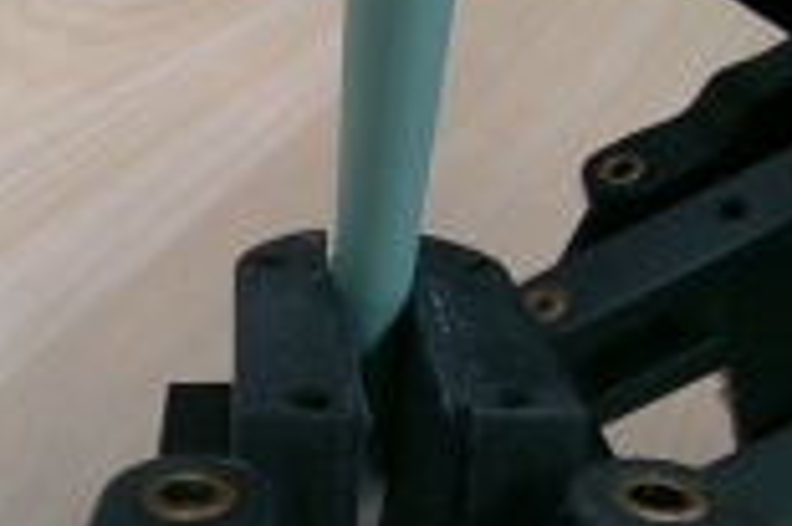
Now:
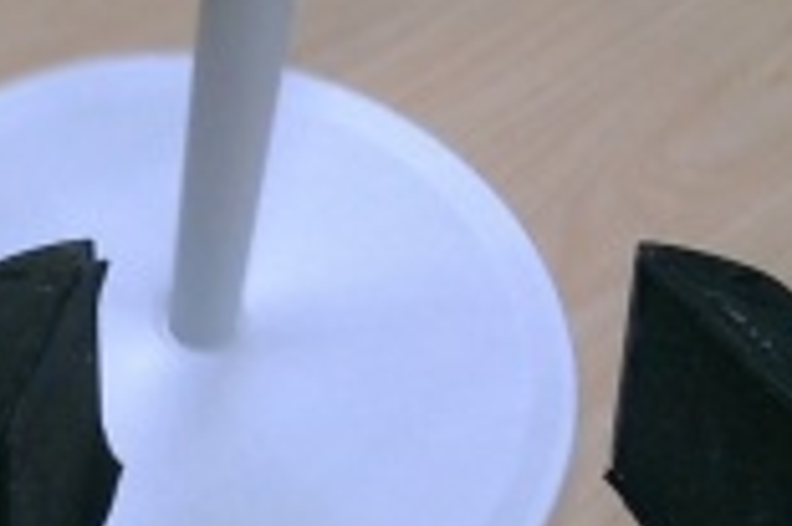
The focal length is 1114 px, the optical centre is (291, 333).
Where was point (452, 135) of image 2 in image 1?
out of view
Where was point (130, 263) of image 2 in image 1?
out of view
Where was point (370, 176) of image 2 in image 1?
out of view
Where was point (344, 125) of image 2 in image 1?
out of view
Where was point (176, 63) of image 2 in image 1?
out of view
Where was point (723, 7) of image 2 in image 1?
out of view
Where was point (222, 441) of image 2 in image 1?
out of view
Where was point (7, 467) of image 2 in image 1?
on the gripper
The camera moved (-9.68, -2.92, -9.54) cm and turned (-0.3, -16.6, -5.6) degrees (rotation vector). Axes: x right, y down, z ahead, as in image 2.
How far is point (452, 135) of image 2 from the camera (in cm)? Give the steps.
In image 1: out of view, so can't triangulate
Estimated depth ≈ 37.4 cm
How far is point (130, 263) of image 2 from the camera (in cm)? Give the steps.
In image 1: out of view, so can't triangulate
Estimated depth ≈ 31.1 cm
